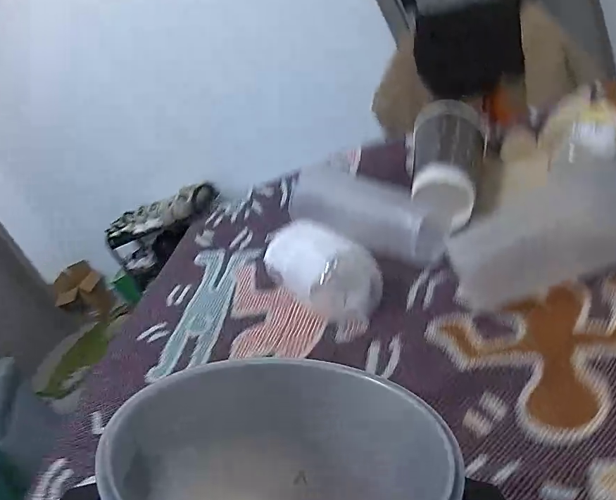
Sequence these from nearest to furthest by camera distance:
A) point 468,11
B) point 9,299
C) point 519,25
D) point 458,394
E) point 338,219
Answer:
point 458,394 → point 338,219 → point 519,25 → point 468,11 → point 9,299

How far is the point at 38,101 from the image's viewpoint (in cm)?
193.3

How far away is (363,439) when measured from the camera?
112mm

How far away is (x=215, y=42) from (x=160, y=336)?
5.279 ft

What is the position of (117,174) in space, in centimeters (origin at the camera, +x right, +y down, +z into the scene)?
(-100.3, -43.9, 214.2)

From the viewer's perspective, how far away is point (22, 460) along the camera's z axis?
1.20 meters

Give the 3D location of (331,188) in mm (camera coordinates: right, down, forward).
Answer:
(24, -62, 434)

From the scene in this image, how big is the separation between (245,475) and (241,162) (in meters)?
1.97

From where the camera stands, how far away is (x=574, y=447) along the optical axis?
0.19 metres

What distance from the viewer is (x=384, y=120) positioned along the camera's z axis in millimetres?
1103

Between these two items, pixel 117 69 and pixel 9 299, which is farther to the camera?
pixel 9 299

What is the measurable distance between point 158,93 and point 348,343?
6.151 ft

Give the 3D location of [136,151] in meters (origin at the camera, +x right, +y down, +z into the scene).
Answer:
(-0.851, -0.528, 2.050)

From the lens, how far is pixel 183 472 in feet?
0.35

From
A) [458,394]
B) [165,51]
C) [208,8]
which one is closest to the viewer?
[458,394]

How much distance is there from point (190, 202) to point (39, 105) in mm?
1101

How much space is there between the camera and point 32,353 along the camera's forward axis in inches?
93.82

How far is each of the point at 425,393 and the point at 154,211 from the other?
197.0cm

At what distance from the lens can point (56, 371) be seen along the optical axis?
7.737 feet

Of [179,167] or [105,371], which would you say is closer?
[105,371]

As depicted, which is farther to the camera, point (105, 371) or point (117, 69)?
point (117, 69)

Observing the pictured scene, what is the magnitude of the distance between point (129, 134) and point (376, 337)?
6.642 ft

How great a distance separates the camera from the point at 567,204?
0.889ft
